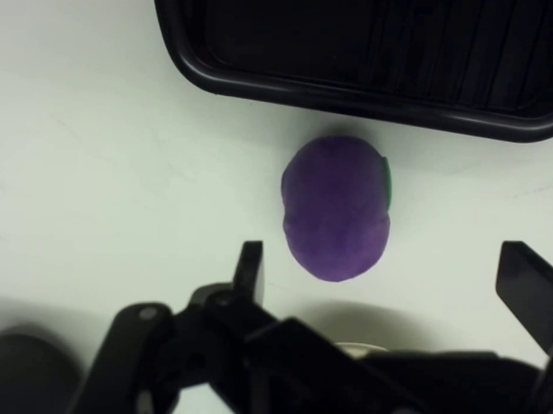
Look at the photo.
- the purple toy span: 8 centimeters
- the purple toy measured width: 5 centimeters
